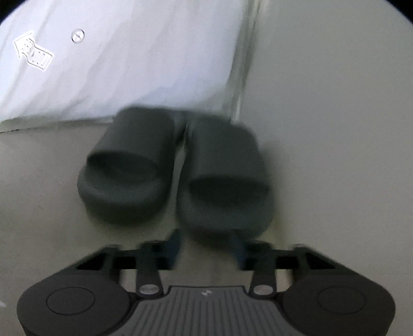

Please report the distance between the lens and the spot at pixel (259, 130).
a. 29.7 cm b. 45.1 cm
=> a
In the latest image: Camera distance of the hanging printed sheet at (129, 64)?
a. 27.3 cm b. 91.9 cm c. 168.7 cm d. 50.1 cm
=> a
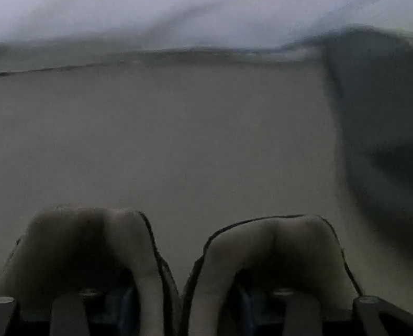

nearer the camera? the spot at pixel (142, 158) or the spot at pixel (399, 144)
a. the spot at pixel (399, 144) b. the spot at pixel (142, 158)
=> a
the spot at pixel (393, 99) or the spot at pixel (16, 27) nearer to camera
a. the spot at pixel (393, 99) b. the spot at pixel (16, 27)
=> a
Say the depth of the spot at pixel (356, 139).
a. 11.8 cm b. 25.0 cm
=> b
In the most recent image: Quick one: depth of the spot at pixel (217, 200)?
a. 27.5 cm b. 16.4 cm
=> a
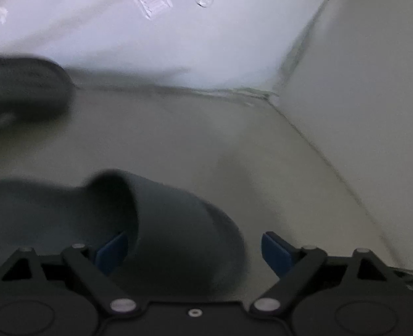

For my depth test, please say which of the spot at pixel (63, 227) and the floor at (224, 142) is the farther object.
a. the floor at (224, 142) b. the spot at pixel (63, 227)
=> a
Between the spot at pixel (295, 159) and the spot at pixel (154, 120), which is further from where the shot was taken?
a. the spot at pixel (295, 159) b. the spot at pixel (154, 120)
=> a
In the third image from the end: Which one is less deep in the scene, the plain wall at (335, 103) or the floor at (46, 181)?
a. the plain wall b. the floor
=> a
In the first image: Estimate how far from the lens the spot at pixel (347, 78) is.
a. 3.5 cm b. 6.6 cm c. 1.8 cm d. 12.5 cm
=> d
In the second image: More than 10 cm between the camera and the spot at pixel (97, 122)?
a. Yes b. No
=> a
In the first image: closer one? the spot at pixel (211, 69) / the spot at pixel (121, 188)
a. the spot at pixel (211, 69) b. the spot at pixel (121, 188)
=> b
